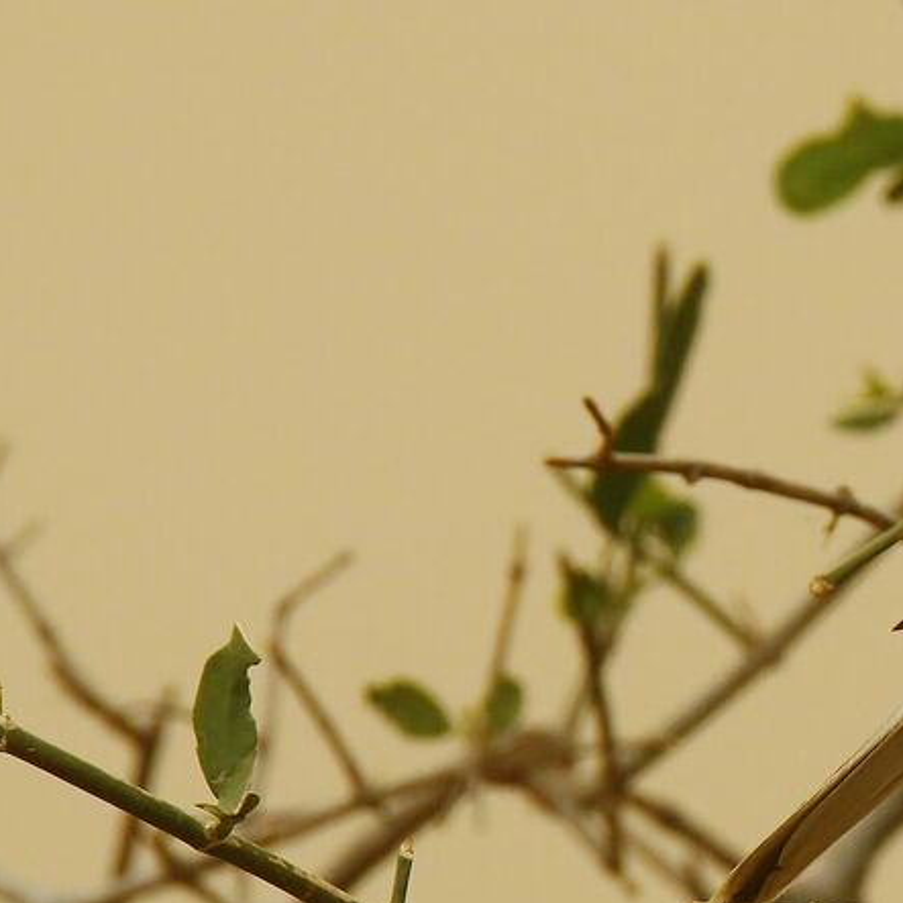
How far is the green leaf seen at <655, 392> from where the picture was taken? Roughly is fine. Use a full sentence.
The distance between the camera and the green leaf seen at <655, 392> comes out to 102 cm.
